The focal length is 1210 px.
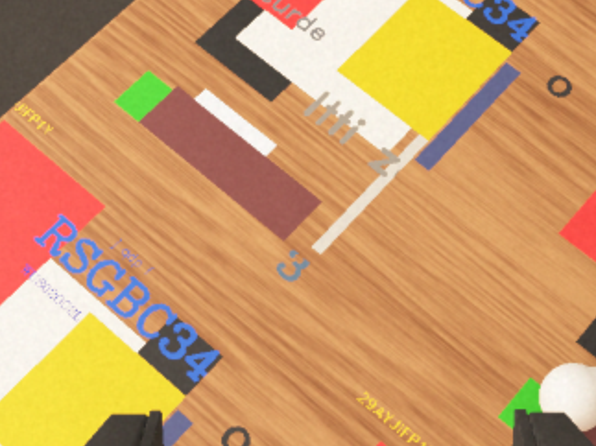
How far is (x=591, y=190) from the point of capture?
15.30 inches

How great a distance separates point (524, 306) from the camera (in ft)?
1.222

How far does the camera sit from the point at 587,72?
407 mm

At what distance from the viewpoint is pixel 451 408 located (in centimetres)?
36.0
